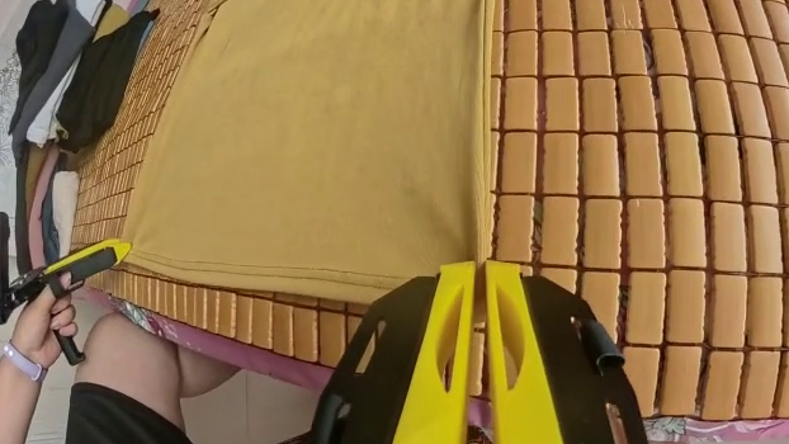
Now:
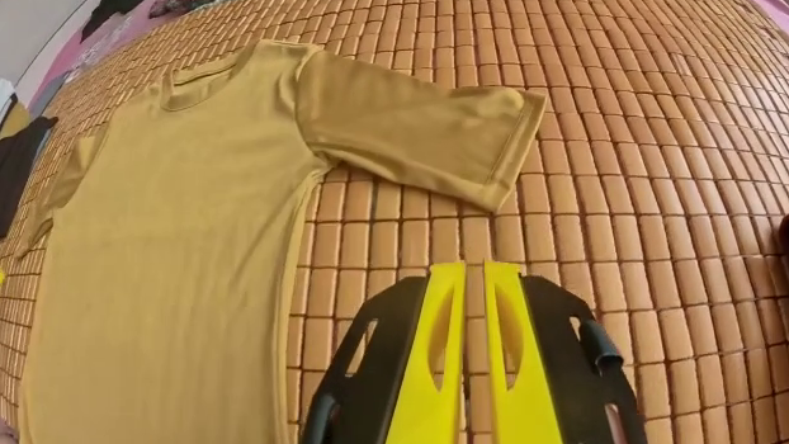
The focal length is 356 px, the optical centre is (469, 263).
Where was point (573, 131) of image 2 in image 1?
out of view
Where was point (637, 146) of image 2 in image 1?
out of view
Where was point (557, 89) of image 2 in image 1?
out of view
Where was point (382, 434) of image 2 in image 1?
on the gripper
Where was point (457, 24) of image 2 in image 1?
out of view
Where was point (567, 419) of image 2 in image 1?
on the gripper
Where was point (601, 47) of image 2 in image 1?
out of view
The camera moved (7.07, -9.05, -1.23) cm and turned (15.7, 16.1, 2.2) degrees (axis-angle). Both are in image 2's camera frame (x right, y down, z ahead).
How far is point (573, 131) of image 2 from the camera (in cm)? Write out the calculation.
In image 1: out of view, so can't triangulate
Depth by eye ≈ 28.9 cm
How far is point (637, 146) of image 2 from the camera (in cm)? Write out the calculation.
In image 1: out of view, so can't triangulate
Depth by eye ≈ 28.3 cm
